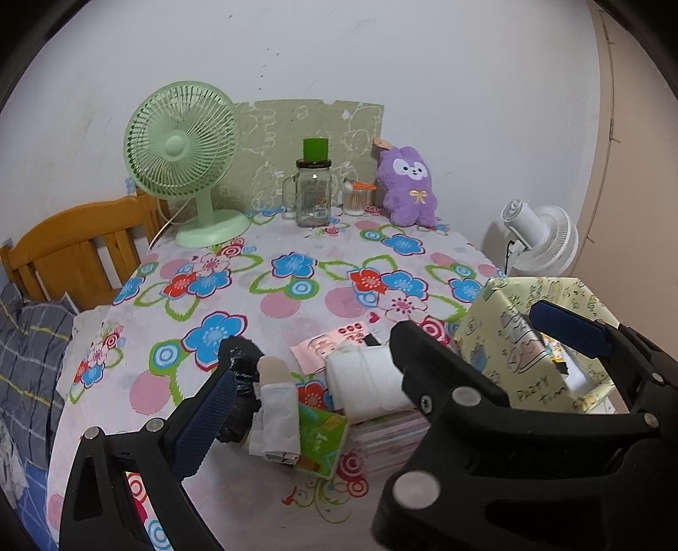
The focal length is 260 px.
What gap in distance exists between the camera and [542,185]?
0.724m

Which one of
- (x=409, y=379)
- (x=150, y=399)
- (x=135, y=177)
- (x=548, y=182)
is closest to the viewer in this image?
(x=409, y=379)

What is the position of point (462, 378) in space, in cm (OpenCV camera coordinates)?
(3.3, 2.3, 6.4)

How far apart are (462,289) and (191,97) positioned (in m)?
0.525

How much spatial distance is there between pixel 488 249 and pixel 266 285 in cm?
84.0

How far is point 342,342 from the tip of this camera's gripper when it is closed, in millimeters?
142

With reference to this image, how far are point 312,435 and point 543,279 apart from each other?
11.38 inches

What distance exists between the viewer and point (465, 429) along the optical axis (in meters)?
0.048

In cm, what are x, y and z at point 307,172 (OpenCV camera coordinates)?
(-6.7, -24.0, 46.4)

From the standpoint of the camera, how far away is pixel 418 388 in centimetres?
7.0

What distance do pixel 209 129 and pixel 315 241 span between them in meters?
0.283

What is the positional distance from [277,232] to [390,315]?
307mm

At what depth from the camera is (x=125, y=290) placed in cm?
33.5

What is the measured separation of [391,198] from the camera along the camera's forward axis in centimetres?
55.5

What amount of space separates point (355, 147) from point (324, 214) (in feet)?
0.721

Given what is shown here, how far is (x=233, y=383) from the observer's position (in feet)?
0.345

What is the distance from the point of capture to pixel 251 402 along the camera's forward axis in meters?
0.192

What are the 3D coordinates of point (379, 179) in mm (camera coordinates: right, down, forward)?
(89, -277, 576)

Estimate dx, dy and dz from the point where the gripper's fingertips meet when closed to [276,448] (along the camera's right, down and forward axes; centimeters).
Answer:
(-4.4, 6.8, 2.1)

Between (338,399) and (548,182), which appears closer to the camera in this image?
(338,399)

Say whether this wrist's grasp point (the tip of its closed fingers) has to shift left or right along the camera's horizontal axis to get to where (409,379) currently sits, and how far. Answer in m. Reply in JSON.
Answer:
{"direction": "right", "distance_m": 0.021}

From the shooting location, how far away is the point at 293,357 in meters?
0.264

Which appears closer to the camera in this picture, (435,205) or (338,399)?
(338,399)

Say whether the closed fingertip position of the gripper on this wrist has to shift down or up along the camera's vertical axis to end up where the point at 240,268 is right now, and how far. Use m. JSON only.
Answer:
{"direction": "up", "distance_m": 0.078}

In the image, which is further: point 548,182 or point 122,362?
point 548,182

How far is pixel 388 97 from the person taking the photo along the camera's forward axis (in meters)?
0.502

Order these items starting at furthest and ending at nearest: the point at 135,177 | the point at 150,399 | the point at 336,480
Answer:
the point at 135,177, the point at 150,399, the point at 336,480
